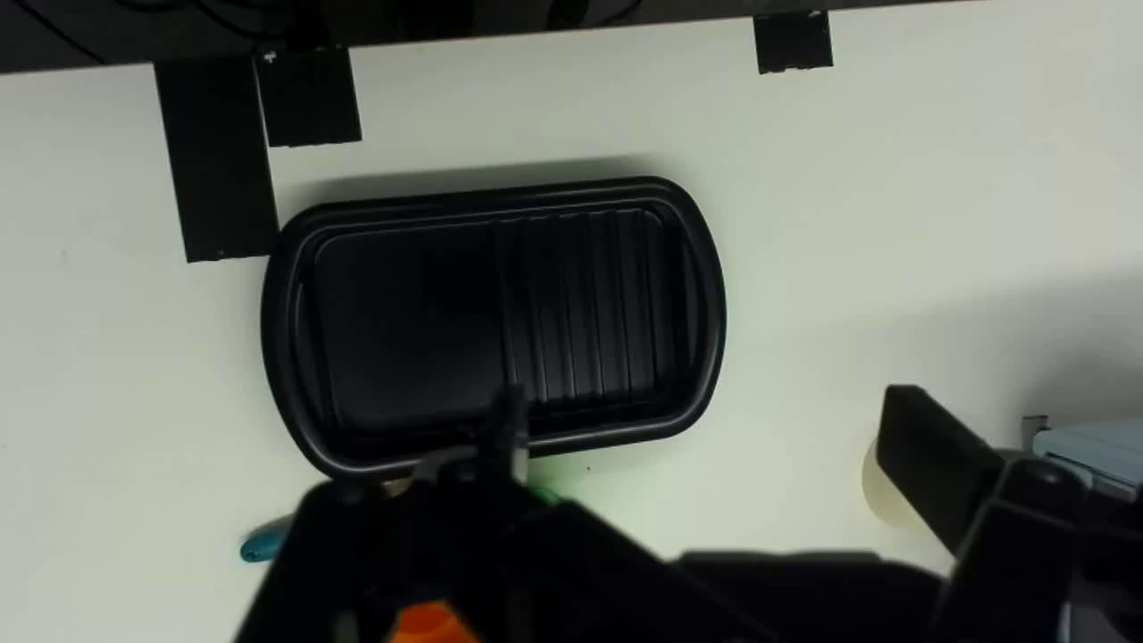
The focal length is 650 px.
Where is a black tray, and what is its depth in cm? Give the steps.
Pixel: (412, 322)
Endpoints: (262, 349), (725, 310)
Size in pixels = sqrt((725 - 262)^2 + (349 - 310)^2) = 465 px
Real size: about 26.3 cm
Distance = focal length * real size / size in pixels = 650 * 26.3 / 465 = 36.8 cm
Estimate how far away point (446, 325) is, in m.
0.38
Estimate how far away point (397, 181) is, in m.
0.37
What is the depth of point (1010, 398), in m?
0.46
